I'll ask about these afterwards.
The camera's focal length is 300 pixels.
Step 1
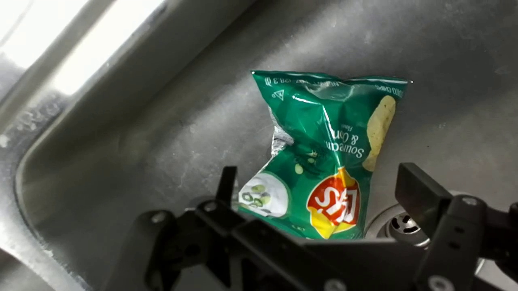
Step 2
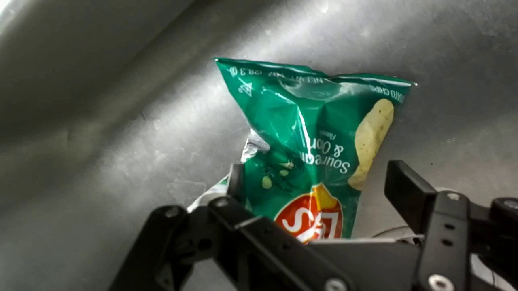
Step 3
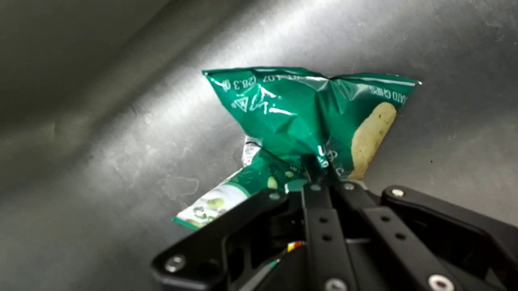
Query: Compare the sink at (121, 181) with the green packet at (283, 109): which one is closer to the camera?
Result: the green packet
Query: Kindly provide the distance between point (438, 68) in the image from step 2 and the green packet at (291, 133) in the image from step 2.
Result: 112 mm
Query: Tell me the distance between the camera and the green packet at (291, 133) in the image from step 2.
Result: 164 mm
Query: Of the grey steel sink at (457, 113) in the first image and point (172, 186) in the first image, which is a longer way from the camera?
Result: point (172, 186) in the first image
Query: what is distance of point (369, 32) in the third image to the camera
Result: 187 mm
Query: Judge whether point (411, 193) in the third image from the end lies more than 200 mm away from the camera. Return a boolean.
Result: false
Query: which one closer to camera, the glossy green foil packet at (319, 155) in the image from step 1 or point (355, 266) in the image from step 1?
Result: point (355, 266) in the image from step 1
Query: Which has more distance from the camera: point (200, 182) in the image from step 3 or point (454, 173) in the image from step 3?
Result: point (200, 182) in the image from step 3
